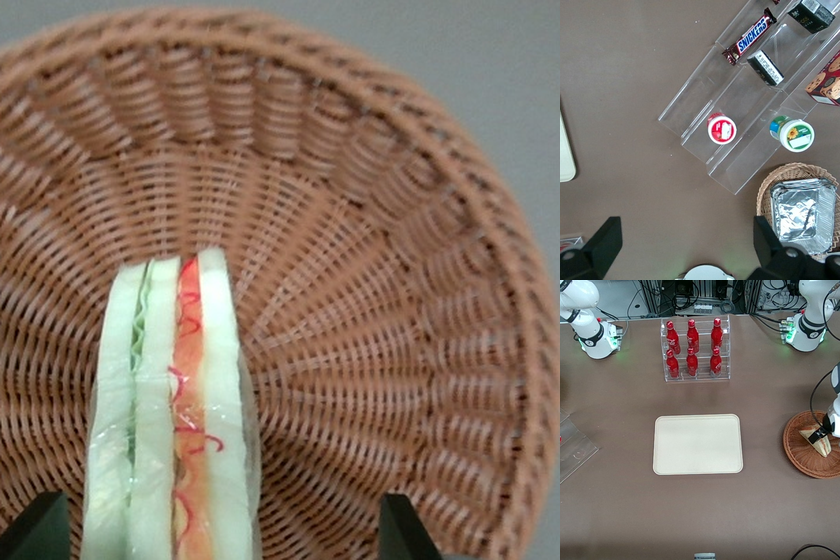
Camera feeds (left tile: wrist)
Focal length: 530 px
To bring the tool in line with the basket near (495,272), nudge it right.
